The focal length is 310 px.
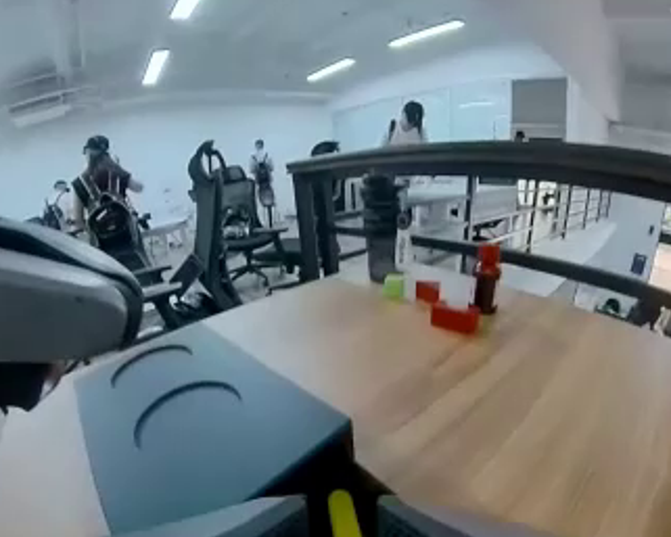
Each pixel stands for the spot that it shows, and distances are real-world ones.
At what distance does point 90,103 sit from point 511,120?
6791 mm

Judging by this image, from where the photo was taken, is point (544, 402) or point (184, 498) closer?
point (184, 498)

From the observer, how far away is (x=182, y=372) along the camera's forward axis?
0.812ft

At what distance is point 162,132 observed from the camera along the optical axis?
540.1 cm

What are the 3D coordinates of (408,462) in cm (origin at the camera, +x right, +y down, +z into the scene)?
(6.0, 15.4, 21.7)

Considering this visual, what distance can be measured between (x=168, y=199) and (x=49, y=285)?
6.540 metres

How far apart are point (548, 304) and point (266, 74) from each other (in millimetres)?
6964

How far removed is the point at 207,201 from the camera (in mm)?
1268

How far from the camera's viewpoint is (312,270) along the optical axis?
1355 millimetres

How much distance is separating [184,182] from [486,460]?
21.563 ft

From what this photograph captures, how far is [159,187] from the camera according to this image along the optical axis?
5.564m

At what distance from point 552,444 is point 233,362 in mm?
293

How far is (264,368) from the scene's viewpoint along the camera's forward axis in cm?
24.4

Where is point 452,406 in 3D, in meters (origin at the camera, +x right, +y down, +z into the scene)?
(0.115, 0.130, 0.273)

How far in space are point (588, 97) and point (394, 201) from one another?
555.4 centimetres

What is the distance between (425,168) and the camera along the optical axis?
770 millimetres

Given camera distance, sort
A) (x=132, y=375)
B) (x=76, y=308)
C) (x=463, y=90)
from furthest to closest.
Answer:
1. (x=463, y=90)
2. (x=132, y=375)
3. (x=76, y=308)

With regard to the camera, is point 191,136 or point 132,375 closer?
point 132,375

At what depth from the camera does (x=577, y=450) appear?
198 mm

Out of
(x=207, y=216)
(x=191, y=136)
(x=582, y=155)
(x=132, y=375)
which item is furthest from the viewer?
(x=191, y=136)

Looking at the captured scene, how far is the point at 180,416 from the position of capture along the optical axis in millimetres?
194

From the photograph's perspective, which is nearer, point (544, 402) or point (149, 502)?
point (149, 502)

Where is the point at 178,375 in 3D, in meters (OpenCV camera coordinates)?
(-0.137, 0.087, 0.244)
